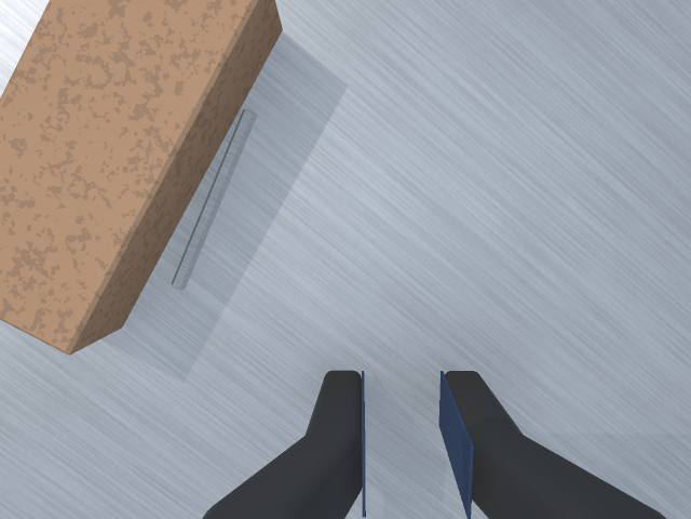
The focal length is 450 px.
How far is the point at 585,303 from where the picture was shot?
116 millimetres

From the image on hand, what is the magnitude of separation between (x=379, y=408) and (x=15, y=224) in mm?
90

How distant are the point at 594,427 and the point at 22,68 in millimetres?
153

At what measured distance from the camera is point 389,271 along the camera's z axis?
0.114 metres

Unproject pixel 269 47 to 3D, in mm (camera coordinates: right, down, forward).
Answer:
(-18, -49, 104)

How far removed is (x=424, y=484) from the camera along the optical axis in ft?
0.391

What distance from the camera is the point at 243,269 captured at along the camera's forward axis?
0.113 metres

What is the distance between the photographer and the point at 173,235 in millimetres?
111

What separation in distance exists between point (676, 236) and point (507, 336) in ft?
0.163

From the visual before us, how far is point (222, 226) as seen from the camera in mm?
112

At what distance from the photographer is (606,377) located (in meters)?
0.118

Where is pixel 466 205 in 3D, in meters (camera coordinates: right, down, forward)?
(0.030, -0.013, 0.113)

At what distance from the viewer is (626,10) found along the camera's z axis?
11.0 cm

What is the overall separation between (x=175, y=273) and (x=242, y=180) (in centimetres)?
2.8

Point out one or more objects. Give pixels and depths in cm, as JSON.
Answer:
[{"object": "box", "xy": [112, 149], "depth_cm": 8.5}]
